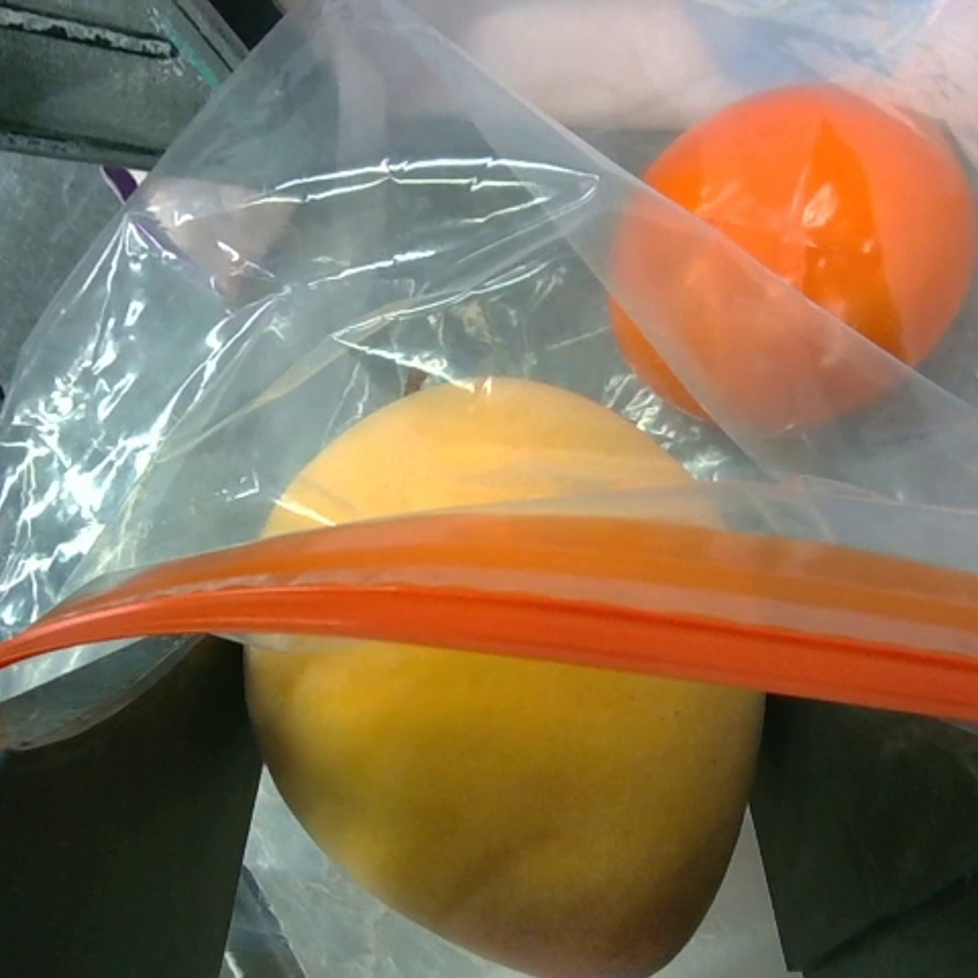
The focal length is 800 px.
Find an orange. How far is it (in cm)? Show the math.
Pixel: (844, 194)
Edge pixels: (735, 416), (856, 96)
Apparent size = sqrt((856 - 735)^2 + (416 - 96)^2) = 342 px
Real size: about 8.0 cm
Depth = focal length * real size / apparent size = 800 * 8.0 / 342 = 18.7 cm
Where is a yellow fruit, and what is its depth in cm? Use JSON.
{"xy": [540, 809], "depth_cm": 9.9}
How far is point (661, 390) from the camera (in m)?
0.215
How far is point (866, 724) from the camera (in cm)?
8.8
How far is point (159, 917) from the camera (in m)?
0.094
